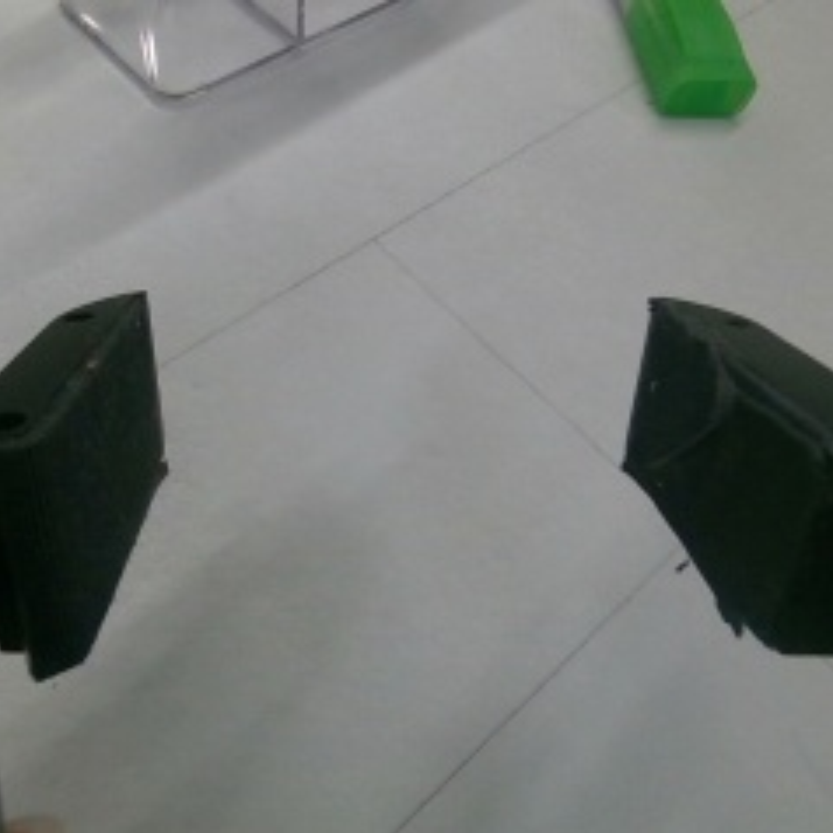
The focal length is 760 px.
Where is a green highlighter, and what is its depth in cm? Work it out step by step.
Location: (684, 36)
Opposite edges: (638, 57), (743, 57)
Apparent size = 743 - 638 = 105 px
Real size ~ 2.7 cm
Depth = focal length * real size / apparent size = 760 * 2.7 / 105 = 19.5 cm
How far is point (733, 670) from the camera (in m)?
0.13
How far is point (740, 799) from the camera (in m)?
0.12
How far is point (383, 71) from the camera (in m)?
0.21
